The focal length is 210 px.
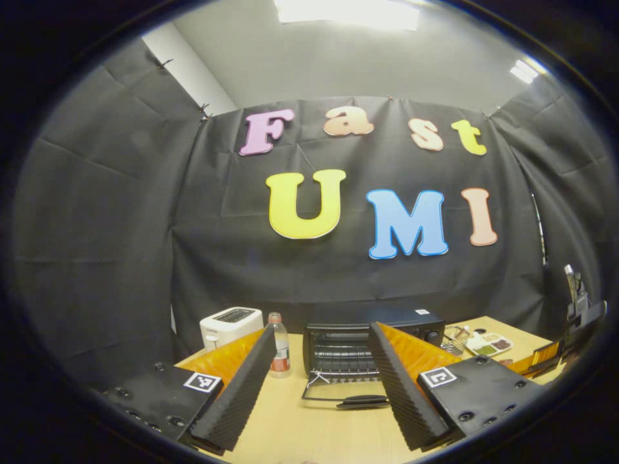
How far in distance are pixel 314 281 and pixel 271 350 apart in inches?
26.22

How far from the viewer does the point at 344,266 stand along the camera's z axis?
776 millimetres

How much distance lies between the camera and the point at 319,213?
0.85 m

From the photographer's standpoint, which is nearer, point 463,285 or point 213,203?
point 463,285

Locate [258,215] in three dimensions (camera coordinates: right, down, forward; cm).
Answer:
(-21.5, -8.0, 85.4)

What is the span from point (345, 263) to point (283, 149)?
2.217 ft

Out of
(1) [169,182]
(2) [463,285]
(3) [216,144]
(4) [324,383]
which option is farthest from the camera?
(3) [216,144]

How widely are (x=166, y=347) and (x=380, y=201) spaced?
3.985 ft

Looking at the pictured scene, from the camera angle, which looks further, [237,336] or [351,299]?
[351,299]

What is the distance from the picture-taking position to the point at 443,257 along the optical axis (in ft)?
2.36

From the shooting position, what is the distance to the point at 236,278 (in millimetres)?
818

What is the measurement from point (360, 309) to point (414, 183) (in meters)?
0.65

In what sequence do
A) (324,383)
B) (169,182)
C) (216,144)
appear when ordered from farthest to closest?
(216,144) > (169,182) > (324,383)

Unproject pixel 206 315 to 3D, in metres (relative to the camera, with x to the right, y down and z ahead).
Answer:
(-0.489, 0.440, 0.808)

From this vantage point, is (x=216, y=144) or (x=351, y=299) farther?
(x=216, y=144)

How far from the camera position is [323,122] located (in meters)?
0.94

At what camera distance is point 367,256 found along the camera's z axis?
77.0cm

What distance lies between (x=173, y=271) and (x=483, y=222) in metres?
1.50

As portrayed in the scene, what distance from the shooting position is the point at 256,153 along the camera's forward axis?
963 millimetres

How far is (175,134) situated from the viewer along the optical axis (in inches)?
34.37

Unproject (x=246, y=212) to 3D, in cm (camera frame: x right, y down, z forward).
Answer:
(-27.6, -9.9, 87.4)

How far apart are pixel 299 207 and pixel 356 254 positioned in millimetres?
324

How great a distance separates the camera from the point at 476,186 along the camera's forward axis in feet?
2.47
